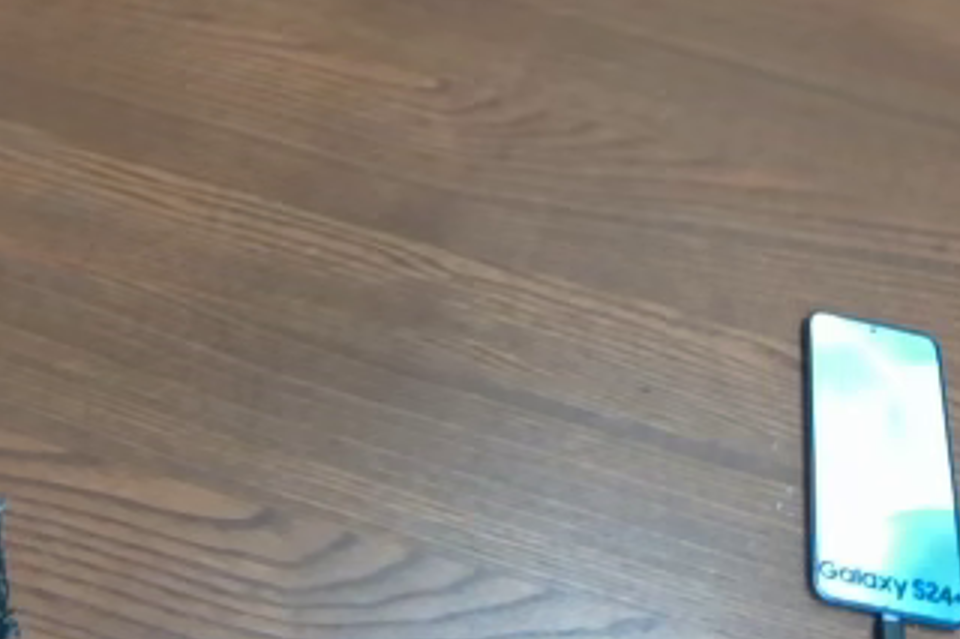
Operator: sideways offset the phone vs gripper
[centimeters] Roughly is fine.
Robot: right: 20 cm
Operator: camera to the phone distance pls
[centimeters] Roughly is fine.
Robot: around 48 cm
